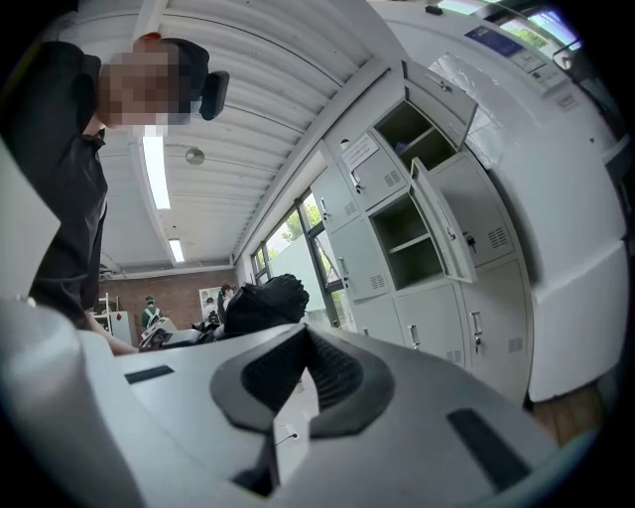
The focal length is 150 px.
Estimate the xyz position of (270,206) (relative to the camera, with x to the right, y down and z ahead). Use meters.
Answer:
(-0.830, -0.868, 2.744)

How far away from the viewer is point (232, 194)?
2.367 m

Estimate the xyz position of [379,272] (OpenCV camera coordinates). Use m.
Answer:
(0.354, 0.109, 0.764)

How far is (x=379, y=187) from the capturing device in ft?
2.403

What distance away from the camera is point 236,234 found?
12.024 ft

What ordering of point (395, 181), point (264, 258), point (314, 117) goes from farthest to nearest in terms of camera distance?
1. point (264, 258)
2. point (314, 117)
3. point (395, 181)

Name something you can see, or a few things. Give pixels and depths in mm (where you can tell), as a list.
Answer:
- umbrella (259, 300)
- lockers (416, 239): 663 mm

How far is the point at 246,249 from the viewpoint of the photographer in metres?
4.027

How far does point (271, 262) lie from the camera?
3566 mm

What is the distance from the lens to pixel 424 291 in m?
0.592

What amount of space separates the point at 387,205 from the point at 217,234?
3.792 meters

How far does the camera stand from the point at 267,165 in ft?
6.747

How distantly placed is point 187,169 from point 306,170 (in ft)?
5.572

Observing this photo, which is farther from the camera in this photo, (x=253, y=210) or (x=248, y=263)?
(x=248, y=263)

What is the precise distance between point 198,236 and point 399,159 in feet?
13.185

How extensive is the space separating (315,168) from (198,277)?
460.4 cm

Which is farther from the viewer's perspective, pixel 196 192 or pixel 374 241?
pixel 196 192

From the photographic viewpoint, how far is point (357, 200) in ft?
2.755
